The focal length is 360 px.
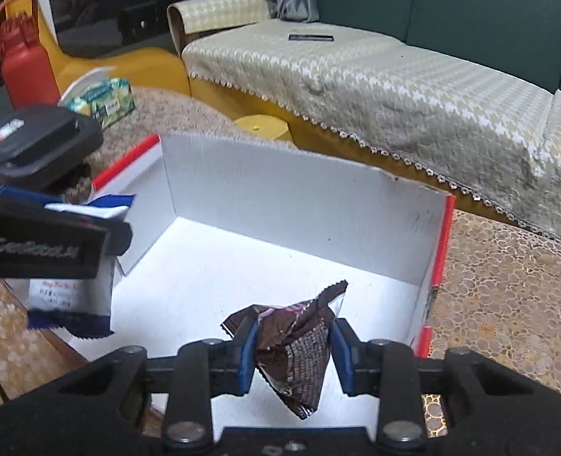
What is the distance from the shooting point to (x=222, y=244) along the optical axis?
370 millimetres

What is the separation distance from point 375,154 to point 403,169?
90mm

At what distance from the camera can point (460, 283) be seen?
12.61 inches

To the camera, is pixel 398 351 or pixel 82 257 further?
pixel 82 257

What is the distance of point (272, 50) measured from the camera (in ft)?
3.676

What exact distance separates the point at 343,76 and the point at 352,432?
1.000 meters

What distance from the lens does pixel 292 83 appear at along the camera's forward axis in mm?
1044

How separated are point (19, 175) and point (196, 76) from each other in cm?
111.2

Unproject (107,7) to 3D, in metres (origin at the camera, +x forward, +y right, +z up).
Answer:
(1.497, -0.901, 1.139)

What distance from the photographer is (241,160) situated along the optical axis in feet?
1.053

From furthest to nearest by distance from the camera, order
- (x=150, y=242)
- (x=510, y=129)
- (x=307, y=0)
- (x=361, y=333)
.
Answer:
(x=307, y=0) > (x=510, y=129) > (x=150, y=242) > (x=361, y=333)

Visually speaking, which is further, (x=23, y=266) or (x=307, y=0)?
(x=307, y=0)

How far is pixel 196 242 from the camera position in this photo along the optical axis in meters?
0.376

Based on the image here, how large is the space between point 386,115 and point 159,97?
0.552 m

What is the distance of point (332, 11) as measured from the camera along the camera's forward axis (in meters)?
1.425

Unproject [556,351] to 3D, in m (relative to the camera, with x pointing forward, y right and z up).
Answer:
(0.252, 0.251, -0.111)

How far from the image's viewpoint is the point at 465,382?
0.231ft

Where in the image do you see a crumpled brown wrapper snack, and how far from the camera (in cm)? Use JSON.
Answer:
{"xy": [297, 349], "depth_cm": 12.7}
